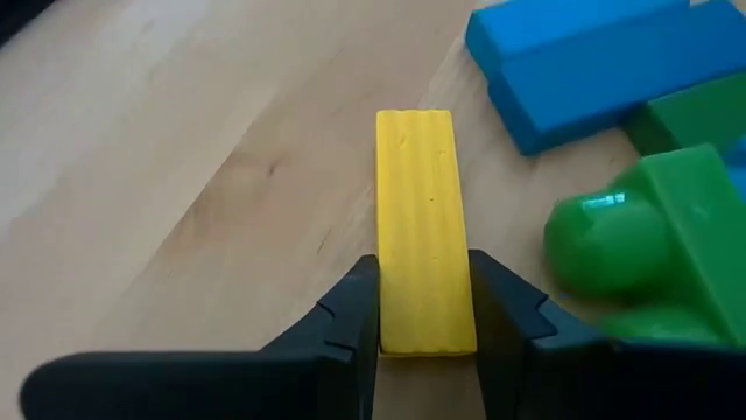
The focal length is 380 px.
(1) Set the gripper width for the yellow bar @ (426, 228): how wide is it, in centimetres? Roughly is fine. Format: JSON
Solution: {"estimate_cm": 2}
